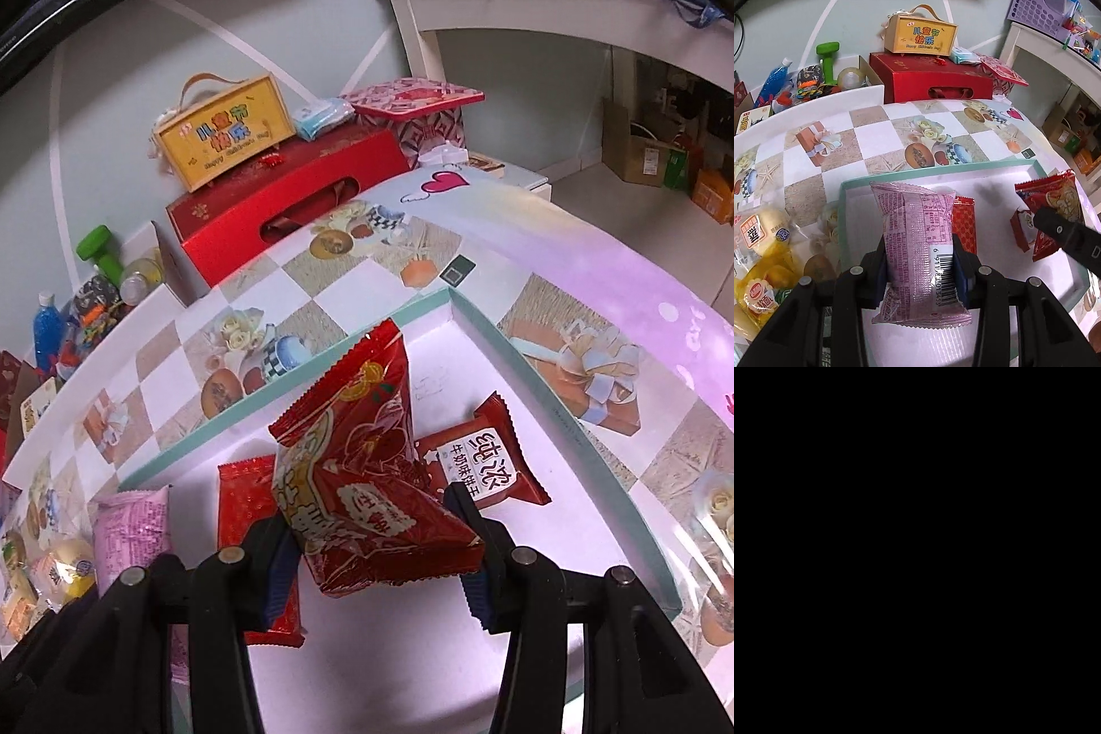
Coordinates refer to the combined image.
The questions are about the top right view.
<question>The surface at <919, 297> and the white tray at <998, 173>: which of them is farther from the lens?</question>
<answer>white tray at <998, 173></answer>
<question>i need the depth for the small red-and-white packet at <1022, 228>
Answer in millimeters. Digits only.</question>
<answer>173</answer>
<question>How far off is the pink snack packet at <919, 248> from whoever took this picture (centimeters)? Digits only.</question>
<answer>8.9</answer>
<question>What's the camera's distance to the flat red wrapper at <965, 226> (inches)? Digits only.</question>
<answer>7.2</answer>
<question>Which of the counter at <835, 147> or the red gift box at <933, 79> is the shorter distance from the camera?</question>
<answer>counter</answer>
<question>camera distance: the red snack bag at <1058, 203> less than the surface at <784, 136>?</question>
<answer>Yes</answer>
